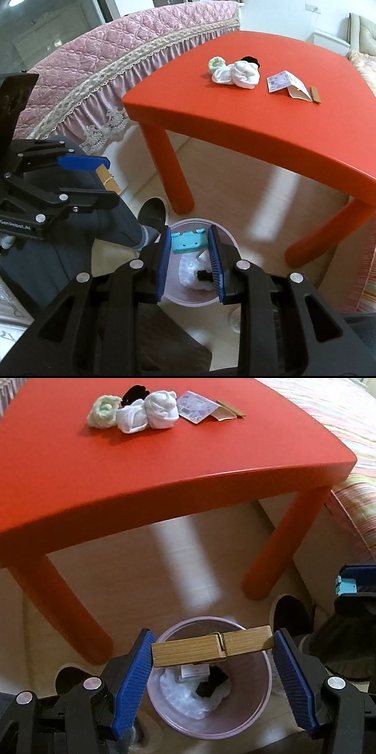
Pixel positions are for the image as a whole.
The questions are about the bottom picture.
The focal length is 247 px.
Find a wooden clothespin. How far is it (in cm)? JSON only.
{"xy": [211, 646], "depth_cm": 11.6}
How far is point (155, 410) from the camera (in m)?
0.209
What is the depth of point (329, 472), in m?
0.294
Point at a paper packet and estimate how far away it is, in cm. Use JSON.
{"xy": [198, 407], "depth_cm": 25.8}
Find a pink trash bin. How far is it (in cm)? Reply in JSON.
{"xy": [211, 720], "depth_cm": 46.9}
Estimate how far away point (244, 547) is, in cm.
78.8
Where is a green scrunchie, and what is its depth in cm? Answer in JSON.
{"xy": [101, 410], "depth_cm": 20.2}
